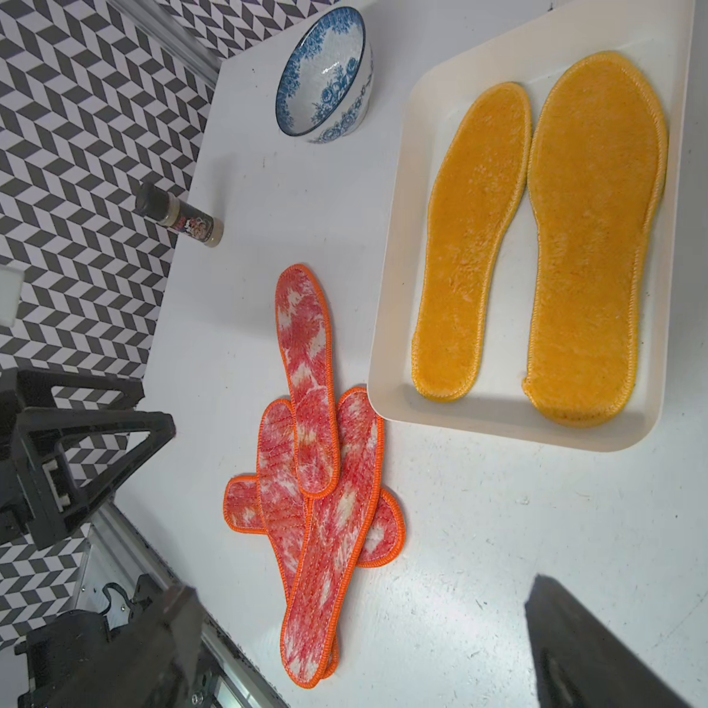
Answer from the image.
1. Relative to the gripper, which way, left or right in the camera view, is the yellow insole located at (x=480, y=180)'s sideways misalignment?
right
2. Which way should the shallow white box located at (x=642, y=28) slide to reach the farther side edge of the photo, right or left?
left
